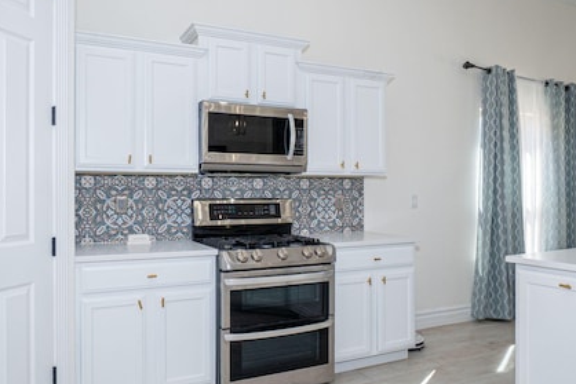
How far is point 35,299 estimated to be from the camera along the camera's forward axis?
235 centimetres

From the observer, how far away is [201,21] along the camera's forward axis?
3683mm

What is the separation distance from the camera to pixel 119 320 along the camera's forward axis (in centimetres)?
273

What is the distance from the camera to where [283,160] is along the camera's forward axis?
3425mm

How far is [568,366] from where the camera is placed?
7.72ft

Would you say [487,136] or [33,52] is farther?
[487,136]

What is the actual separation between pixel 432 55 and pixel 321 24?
4.02 feet

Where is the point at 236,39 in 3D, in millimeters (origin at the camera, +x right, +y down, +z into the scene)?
(-347, -1022, 3312)

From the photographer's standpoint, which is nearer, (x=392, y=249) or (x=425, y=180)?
(x=392, y=249)

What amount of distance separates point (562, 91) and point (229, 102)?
4092 mm

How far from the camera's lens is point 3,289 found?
2.17 metres

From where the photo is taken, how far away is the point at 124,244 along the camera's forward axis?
10.6ft

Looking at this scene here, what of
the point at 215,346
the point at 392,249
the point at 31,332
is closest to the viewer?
the point at 31,332

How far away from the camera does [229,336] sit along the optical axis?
9.51ft

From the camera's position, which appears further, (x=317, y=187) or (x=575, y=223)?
(x=575, y=223)

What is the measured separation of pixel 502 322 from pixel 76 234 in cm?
396

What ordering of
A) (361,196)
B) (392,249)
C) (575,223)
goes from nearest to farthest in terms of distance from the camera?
(392,249)
(361,196)
(575,223)

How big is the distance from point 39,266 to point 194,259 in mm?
863

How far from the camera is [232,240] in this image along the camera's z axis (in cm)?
331

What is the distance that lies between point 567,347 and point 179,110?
2.50 metres

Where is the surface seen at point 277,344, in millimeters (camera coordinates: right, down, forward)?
(-65, 945, 3061)

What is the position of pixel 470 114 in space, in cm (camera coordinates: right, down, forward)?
(181, -77, 498)

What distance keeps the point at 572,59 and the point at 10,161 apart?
5.98m
